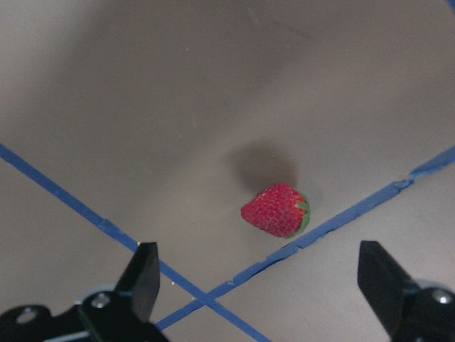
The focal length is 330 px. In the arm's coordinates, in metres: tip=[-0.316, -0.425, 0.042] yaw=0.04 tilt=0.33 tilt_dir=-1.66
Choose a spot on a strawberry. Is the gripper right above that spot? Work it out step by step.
Strawberry: pixel (279, 211)
Spot straight below the gripper: (256, 215)
Offset right in the picture ≈ 0.012 m
Offset up in the picture ≈ 0.003 m
Picture right, in the arm's axes = (cos(yaw), sin(yaw)) = (cos(0.04), sin(0.04)) = (0.999, 0.040)
Picture up, in the arm's axes = (-sin(yaw), cos(yaw)) = (-0.040, 0.999)
Move = offset right × picture right + offset up × picture up = 0.012 × (0.999, 0.040) + 0.003 × (-0.040, 0.999) = (0.012, 0.003) m
Target = tip + move = (-0.316, -0.425) + (0.012, 0.003) = (-0.304, -0.422) m
Distance to move = √(0.012² + 0.003²) = 0.012 m
Lined up (within 0.02 m)? 0.012 < 0.02, so yes
